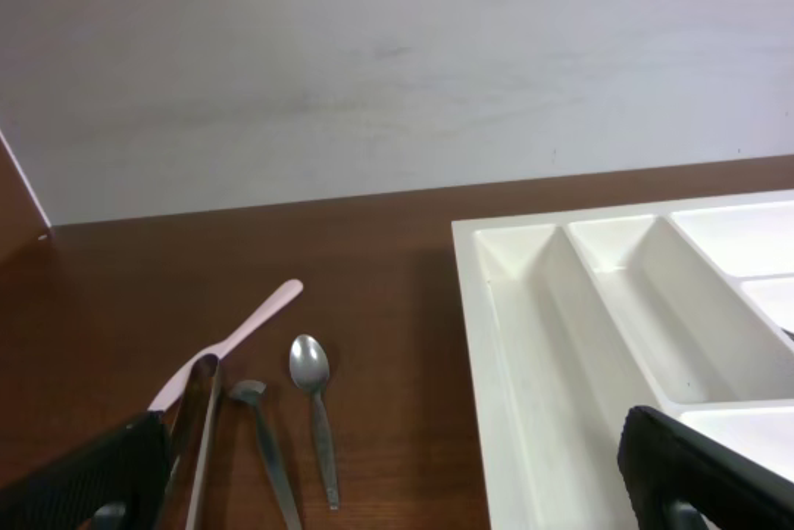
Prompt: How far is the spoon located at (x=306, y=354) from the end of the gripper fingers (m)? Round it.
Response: 0.25

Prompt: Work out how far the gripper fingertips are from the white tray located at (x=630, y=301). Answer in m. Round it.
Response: 0.34

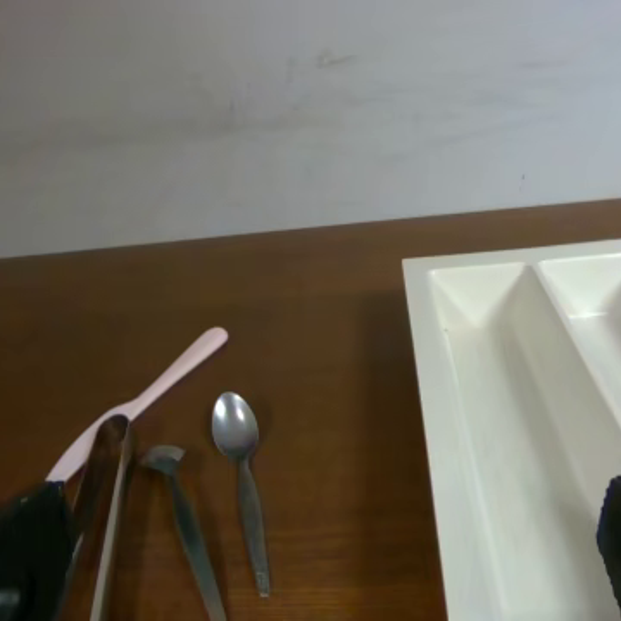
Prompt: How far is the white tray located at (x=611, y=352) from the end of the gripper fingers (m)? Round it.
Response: 0.34

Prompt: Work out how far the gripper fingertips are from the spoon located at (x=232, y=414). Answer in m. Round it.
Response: 0.25

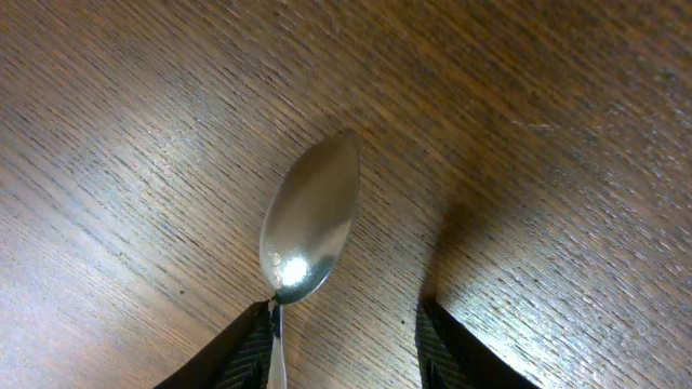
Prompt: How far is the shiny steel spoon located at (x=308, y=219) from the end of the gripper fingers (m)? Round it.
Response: 0.03

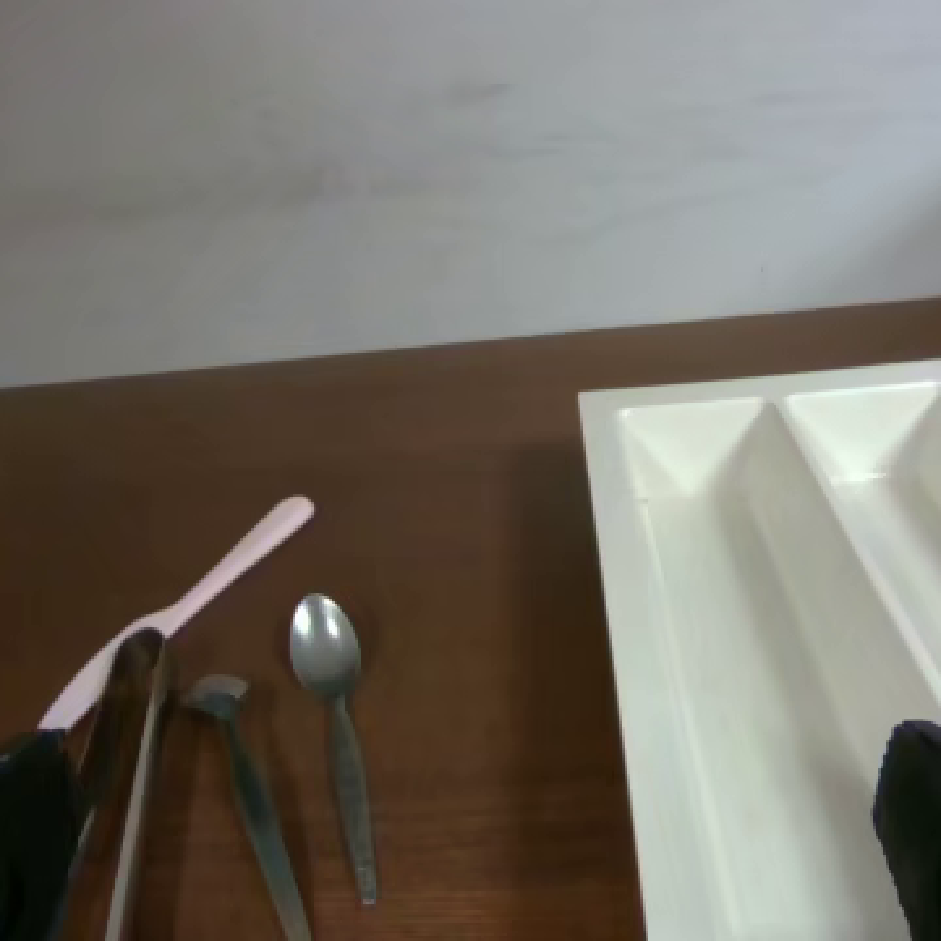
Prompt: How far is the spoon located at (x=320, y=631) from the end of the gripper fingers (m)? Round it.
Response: 0.25

